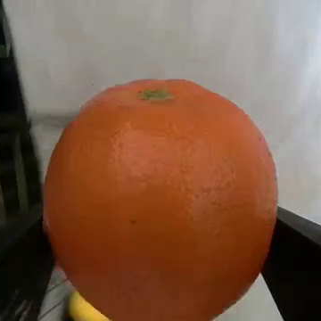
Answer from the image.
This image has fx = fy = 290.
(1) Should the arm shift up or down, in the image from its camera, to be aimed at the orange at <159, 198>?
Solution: up
